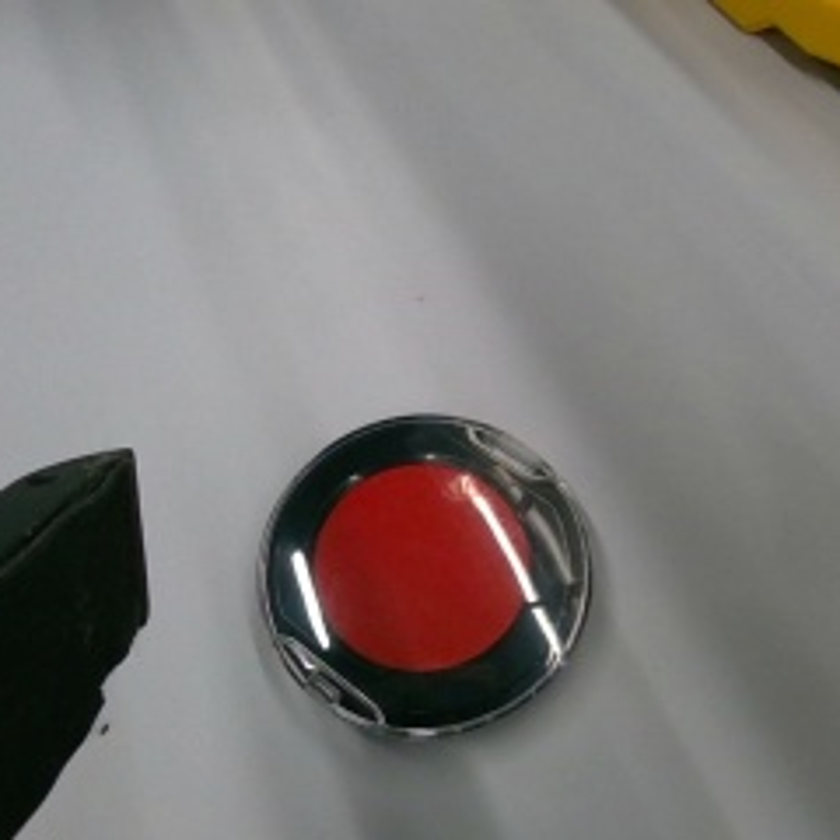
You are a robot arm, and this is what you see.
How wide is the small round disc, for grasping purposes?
Approx. 2.5 in
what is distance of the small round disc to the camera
Approx. 5.7 in
